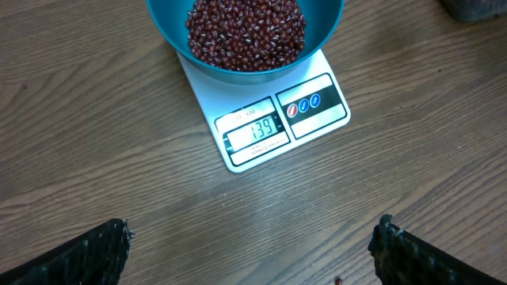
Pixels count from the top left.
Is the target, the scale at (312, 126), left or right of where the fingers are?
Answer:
Should be right.
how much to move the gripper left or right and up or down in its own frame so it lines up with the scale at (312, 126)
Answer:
It's 6.4 centimetres right and 3.7 centimetres down.
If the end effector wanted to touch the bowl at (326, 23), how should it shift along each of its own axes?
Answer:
Shift 6.6 centimetres right, 6.8 centimetres up and 18.9 centimetres forward.
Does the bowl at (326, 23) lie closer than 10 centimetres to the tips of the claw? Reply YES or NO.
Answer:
NO
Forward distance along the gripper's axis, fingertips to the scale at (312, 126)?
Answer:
Around 19.5 centimetres forward.
